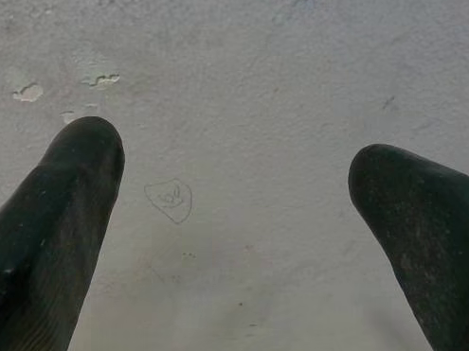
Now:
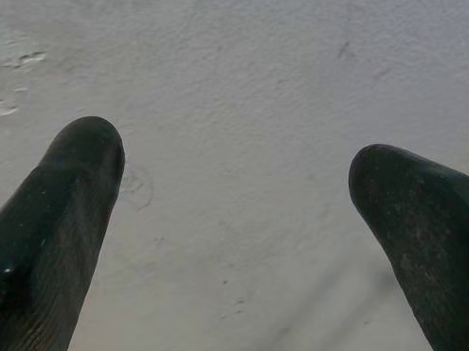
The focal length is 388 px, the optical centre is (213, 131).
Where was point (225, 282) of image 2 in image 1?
[240, 304]
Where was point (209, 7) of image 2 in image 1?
[273, 52]
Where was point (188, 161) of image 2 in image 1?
[227, 186]
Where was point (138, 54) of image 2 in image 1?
[202, 86]
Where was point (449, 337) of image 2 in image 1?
on the gripper
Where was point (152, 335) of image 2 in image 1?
[161, 345]
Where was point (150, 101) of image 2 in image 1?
[204, 128]
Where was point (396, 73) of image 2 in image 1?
[435, 128]
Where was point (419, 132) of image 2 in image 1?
hidden
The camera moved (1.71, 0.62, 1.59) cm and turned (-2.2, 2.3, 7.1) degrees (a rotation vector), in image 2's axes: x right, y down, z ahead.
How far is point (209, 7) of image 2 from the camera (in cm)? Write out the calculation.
In image 1: (273, 52)
Lens distortion: small
Without the rotation = (273, 52) rotated by (2.2, -2.3, -7.1) degrees = (246, 31)
Parallax in x = 246 - 209 = 37 px
Pixels from centre = 246 - 213 = 33 px
Depth = (focal length × move right - pixels from centre × move ahead) / parallax = (388 × 1.71 - 33 × 1.59) / 37 = (663.48 - 52.47) / 37 = 611.01 / 37 = 16.5 cm
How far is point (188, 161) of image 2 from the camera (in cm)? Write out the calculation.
In image 1: (227, 186)
Lens distortion: small
Without the rotation = (227, 186) rotated by (2.2, -2.3, -7.1) degrees = (217, 170)
Parallax in x = 217 - 188 = 29 px
Pixels from centre = 217 - 213 = 4 px
Depth = (focal length × move right - pixels from centre × move ahead) / parallax = (388 × 1.71 - 4 × 1.59) / 29 = (663.48 - 6.36) / 29 = 657.12 / 29 = 22.7 cm
